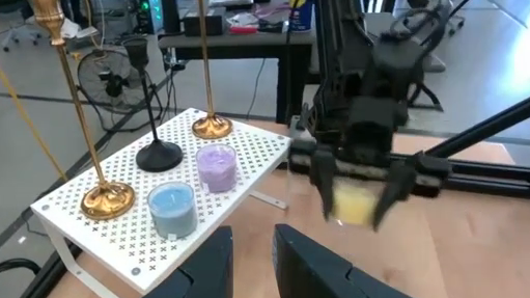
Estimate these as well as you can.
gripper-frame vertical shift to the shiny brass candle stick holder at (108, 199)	11 centimeters down
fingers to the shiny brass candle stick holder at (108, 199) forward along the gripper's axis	28 centimeters
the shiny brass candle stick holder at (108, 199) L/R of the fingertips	left
